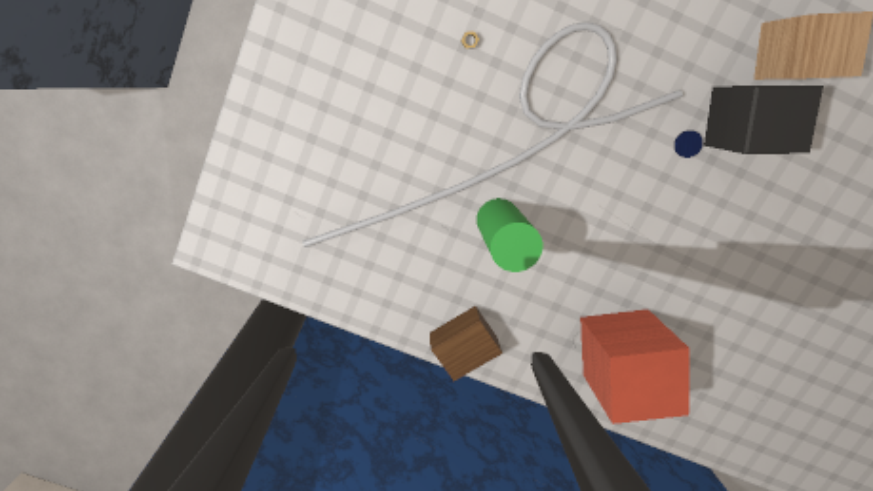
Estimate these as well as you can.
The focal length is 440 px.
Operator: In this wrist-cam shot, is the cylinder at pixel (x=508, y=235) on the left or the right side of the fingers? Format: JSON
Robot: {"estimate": "right"}
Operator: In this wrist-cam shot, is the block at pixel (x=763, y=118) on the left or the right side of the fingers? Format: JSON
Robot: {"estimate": "right"}
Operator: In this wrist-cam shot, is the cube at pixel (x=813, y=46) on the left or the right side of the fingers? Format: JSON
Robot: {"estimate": "right"}
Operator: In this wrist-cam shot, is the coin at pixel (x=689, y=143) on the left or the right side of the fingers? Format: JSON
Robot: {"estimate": "right"}
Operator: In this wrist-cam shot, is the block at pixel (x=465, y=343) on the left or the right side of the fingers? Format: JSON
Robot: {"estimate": "right"}
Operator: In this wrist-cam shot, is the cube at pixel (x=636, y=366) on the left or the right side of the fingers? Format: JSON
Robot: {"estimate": "right"}
